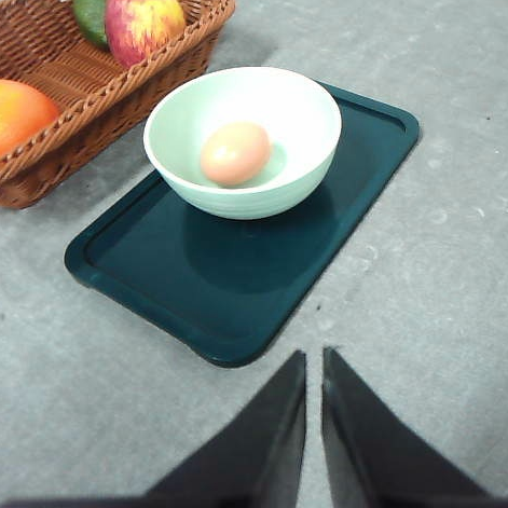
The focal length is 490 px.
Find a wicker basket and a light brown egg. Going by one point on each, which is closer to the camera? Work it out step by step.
Wicker basket: at (25, 38), depth: about 46.1 cm
Light brown egg: at (235, 152), depth: about 35.1 cm
Comparison: 35.1 < 46.1
Answer: light brown egg
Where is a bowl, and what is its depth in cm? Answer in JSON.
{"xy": [298, 113], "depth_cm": 37.5}
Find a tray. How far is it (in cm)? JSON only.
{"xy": [214, 280], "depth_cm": 32.8}
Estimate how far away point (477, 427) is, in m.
0.271
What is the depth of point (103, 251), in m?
0.346
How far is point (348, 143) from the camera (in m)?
0.410
